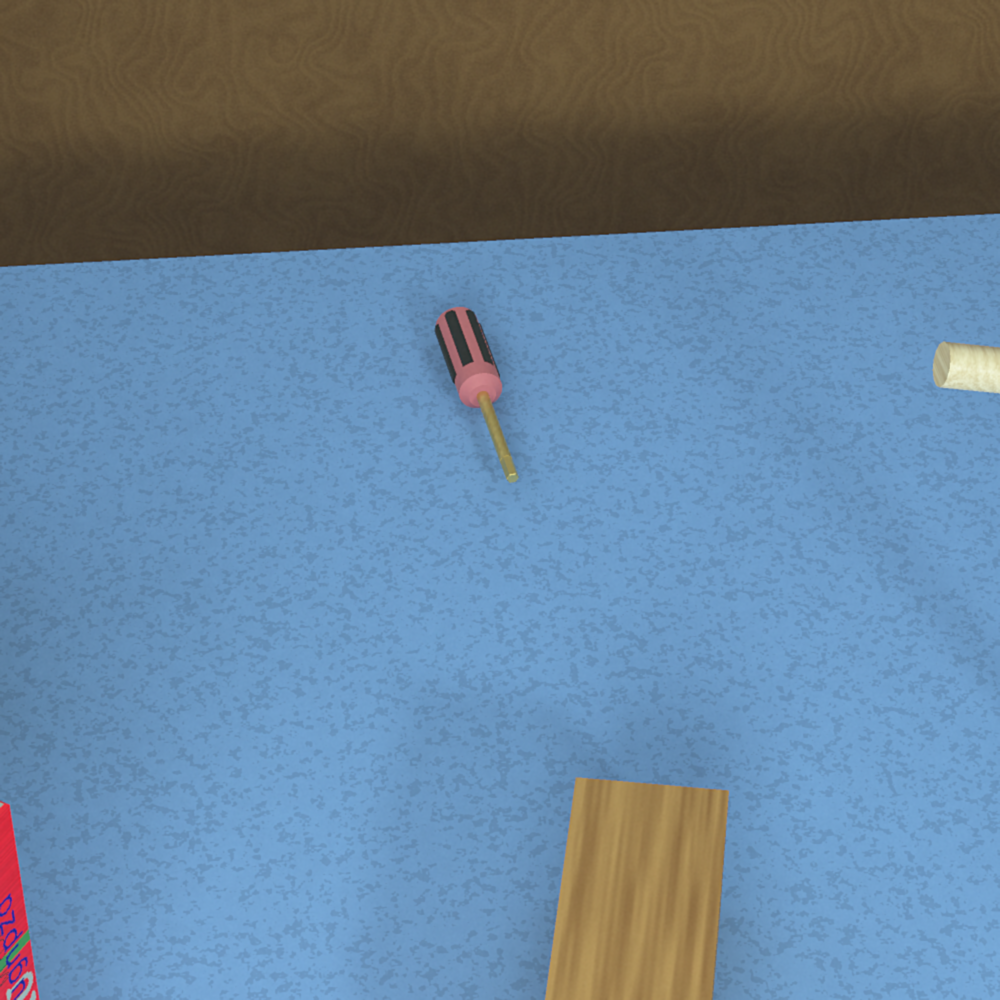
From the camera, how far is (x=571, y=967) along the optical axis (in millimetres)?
813

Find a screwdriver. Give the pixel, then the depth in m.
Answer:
(474,373), 1.066 m

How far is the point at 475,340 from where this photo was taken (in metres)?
1.081

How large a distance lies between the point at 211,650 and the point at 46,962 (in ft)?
0.455

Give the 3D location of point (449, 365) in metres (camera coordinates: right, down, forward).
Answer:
(-0.018, -0.048, 1.078)

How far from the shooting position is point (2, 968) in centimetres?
70.5

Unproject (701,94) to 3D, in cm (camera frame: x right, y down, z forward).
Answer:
(9.5, -19.1, 141.4)

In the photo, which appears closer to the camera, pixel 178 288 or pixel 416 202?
pixel 178 288

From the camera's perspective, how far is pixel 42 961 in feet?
2.888

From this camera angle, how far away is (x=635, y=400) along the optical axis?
1081 mm

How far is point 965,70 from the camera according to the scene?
141.9 centimetres

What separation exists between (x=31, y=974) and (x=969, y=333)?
1.693 feet

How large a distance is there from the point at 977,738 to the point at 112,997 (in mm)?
284

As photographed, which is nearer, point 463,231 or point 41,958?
point 41,958

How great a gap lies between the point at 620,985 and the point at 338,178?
689mm

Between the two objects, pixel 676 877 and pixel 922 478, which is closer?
pixel 676 877

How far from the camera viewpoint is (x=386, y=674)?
0.972 metres

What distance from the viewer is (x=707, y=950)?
818 mm
